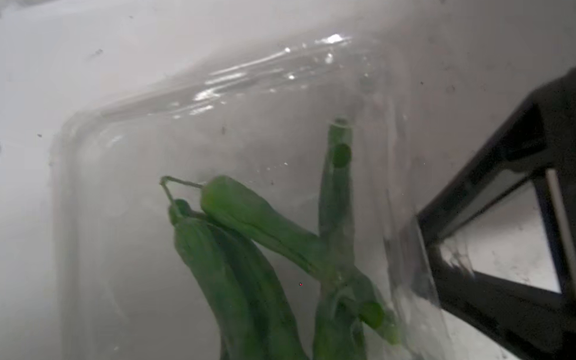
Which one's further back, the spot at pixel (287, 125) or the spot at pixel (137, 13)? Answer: The spot at pixel (137, 13), by depth.
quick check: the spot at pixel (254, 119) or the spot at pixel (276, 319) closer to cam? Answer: The spot at pixel (276, 319) is the nearer one.
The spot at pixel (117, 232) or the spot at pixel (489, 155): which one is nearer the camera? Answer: Should be the spot at pixel (489, 155).
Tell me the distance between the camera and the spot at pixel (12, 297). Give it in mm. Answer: The depth is 241 millimetres.
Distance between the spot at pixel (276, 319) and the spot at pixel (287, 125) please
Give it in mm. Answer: approx 103 millimetres
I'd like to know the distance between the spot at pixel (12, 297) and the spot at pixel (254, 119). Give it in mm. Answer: Approximately 175 millimetres.
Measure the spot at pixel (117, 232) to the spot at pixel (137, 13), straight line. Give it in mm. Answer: I'd say 132 millimetres.
